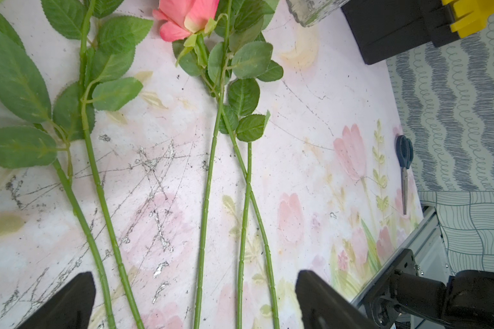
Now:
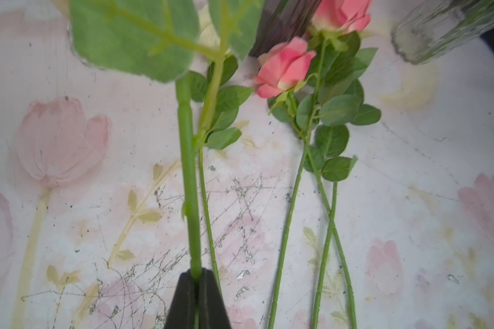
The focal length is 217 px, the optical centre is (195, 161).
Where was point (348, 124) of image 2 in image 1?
[257, 80]
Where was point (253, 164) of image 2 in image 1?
[161, 130]
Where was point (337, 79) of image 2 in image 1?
[248, 24]
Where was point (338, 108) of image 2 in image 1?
[251, 57]
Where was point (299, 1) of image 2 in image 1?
out of view
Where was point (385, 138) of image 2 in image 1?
[286, 96]
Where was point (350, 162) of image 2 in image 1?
[264, 119]
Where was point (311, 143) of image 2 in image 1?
[225, 100]
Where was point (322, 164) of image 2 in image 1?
[236, 124]
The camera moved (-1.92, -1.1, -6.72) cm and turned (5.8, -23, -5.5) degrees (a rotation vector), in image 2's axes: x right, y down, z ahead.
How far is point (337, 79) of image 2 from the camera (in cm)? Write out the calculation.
In image 1: (248, 24)
Lens distortion: small, but non-square pixels can throw off triangulation
Estimated depth: about 27.9 cm
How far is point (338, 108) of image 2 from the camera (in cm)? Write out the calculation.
In image 1: (251, 57)
Lens distortion: small, but non-square pixels can throw off triangulation
Estimated depth: about 26.4 cm
